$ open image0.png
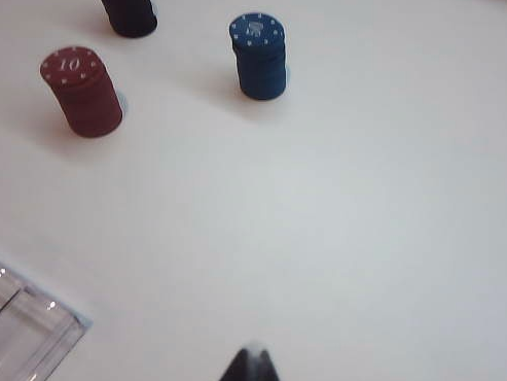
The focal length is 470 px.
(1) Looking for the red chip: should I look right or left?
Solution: Left
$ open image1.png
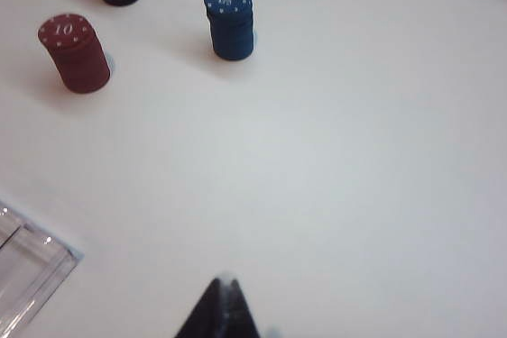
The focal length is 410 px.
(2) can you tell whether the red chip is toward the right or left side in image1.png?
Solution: Left
